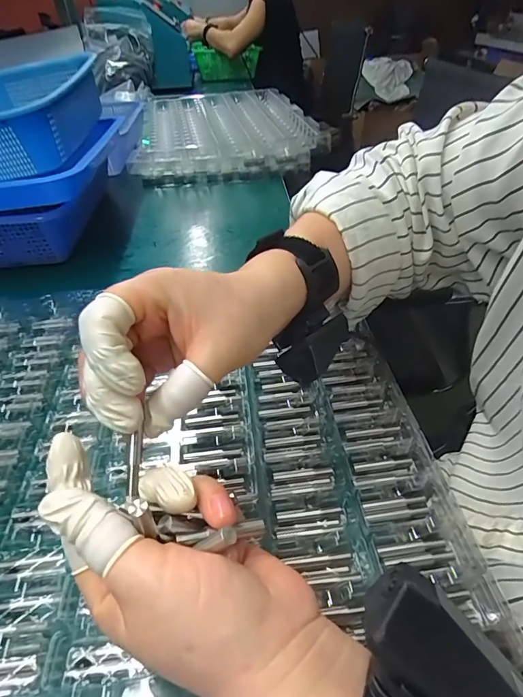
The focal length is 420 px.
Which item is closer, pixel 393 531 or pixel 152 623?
pixel 152 623

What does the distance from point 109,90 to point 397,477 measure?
1563 millimetres

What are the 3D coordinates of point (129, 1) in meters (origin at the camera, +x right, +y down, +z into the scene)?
(-0.445, -1.173, 1.414)

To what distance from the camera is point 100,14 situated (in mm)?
1469

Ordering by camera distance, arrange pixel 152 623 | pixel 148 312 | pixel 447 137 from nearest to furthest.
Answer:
1. pixel 152 623
2. pixel 148 312
3. pixel 447 137

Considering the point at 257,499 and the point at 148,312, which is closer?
the point at 148,312

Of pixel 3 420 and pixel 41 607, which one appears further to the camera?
pixel 3 420

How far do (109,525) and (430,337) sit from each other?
2.853ft

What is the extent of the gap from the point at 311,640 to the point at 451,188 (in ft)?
0.980

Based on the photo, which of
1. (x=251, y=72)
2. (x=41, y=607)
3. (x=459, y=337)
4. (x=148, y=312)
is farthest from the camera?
(x=251, y=72)

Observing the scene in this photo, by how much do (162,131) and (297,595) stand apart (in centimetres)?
111.0

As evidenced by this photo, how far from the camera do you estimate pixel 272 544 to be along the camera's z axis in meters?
0.262

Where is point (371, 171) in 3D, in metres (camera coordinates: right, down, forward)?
(0.086, -0.138, 0.328)

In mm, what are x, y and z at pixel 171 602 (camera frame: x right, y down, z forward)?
(-32, 91, 150)

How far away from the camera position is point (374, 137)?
2.234m

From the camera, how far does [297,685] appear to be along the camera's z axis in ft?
0.487

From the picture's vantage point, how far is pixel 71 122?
64.6cm

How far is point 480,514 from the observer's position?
341mm

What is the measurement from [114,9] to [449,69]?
1187mm

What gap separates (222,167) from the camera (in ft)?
2.644

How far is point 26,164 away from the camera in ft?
1.854

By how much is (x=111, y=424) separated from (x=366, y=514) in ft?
0.579

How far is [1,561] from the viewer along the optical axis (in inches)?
10.52
